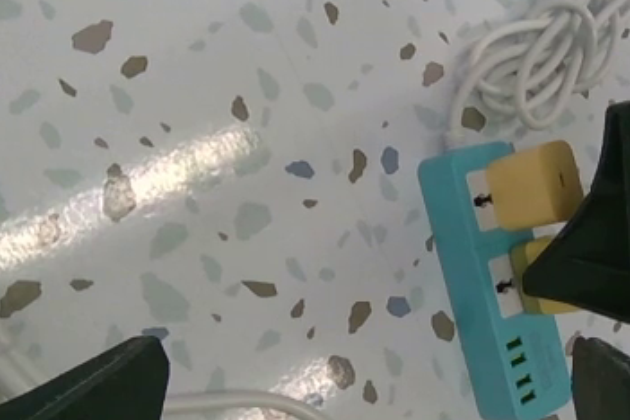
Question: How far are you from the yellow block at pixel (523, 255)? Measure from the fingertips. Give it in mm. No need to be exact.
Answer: 251 mm

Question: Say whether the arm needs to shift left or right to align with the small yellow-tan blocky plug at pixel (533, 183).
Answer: right

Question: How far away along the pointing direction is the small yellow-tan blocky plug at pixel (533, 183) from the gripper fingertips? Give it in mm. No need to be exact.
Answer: 184 mm

